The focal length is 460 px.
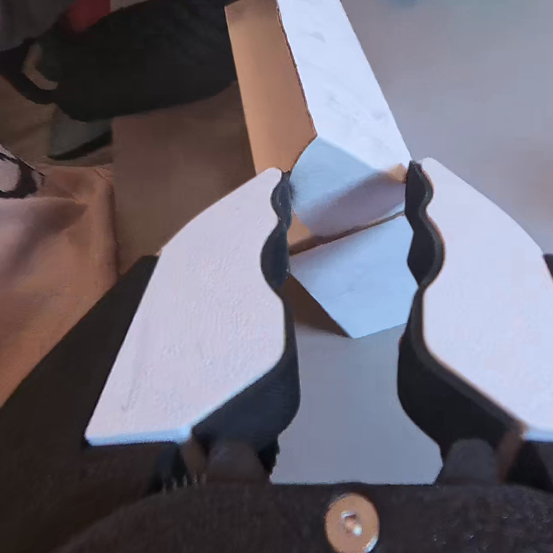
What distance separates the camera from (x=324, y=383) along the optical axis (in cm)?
24.2

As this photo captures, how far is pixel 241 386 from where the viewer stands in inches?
2.88

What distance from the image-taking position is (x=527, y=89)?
0.250 m

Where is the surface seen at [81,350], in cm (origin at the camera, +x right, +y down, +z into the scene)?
(-3.0, 1.0, 8.3)

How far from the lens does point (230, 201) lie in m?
0.112

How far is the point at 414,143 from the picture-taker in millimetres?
270

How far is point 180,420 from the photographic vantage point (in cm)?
7.1

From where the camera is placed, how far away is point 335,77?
13.5 centimetres

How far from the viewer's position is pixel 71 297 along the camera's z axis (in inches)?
12.15

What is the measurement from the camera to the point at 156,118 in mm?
374
